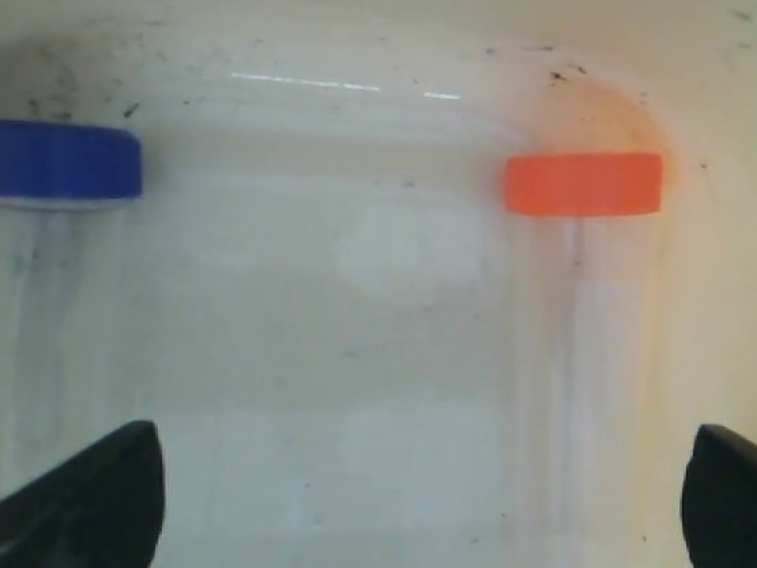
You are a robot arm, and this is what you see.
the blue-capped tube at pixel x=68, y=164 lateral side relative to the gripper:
Left
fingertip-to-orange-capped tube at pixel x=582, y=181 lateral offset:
Right: 0.03m
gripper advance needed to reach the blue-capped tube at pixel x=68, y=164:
0.03m
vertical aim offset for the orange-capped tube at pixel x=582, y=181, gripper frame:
Up: 0.04m
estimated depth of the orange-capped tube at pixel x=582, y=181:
0.15m
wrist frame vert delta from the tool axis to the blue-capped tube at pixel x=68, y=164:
Up: 0.05m
